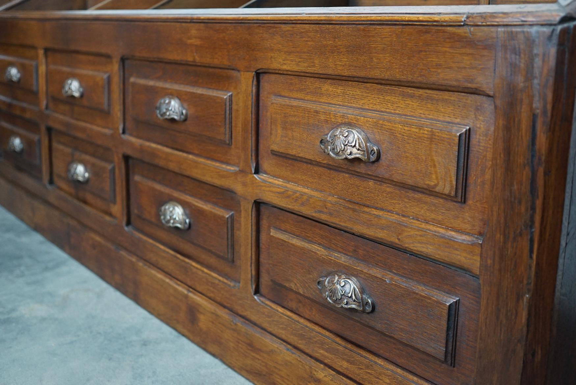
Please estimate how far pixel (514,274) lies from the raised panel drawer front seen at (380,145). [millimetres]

256 millimeters

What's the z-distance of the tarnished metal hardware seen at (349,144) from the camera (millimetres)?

1275 millimeters

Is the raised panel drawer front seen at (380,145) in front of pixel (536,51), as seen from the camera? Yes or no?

no

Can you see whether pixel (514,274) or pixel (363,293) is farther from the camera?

pixel (363,293)

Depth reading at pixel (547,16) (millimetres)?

1051 millimeters

